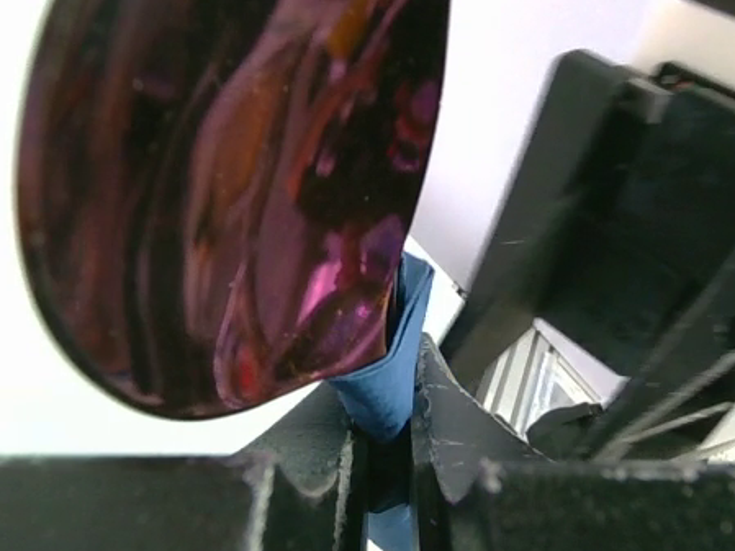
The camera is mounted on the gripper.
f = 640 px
camera-nearest of the spot at x=506, y=326 and the spot at x=2, y=157: the spot at x=506, y=326
viewer distance to the glossy purple spoon bowl seen at x=248, y=136: 6.7 centimeters
depth of the spot at x=305, y=175: 7.6 centimeters
the spot at x=275, y=448 depth: 8.3 centimeters
estimated depth of the spot at x=568, y=28: 66.7 centimeters
the spot at x=179, y=152 observed depth: 6.1 centimeters
range the spot at x=275, y=448 to the glossy purple spoon bowl seen at x=248, y=136: 4.0 centimeters
